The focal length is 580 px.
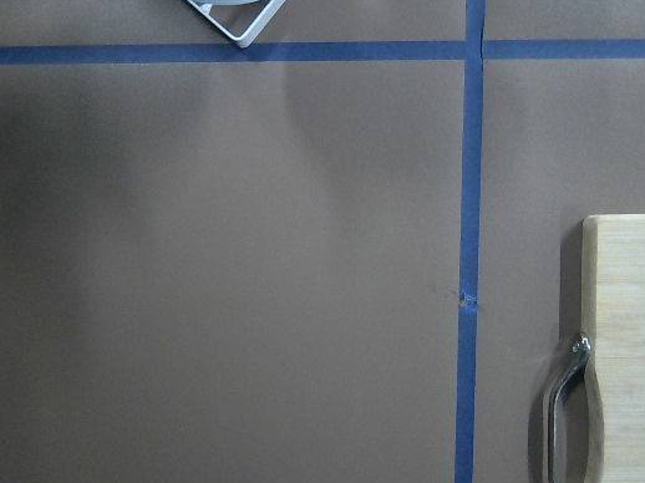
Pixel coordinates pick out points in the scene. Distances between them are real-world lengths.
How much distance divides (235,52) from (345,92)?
6.3cm

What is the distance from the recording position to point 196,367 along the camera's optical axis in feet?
1.048

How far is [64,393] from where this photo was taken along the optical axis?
1.059ft

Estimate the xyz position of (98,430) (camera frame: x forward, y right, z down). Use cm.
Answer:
(32.3, -12.6, 10.7)

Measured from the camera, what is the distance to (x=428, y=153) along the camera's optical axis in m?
0.311

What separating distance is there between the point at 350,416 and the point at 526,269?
0.125 m

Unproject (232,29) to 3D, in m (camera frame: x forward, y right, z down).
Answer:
(0.309, -0.048, -0.112)

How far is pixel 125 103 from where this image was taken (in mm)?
316

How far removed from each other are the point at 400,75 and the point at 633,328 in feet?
0.582

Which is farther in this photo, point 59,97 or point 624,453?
point 59,97

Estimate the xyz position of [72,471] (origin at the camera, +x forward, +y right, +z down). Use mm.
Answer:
(324, -142, 131)

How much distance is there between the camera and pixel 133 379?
32.1 centimetres

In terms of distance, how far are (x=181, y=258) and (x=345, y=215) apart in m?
0.093

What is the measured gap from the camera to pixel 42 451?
324mm

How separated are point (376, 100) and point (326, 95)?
27 mm

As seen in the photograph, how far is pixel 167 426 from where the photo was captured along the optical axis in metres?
0.321

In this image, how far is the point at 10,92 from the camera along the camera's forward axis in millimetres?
319

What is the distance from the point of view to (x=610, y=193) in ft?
1.006

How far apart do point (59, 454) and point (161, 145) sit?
185 millimetres
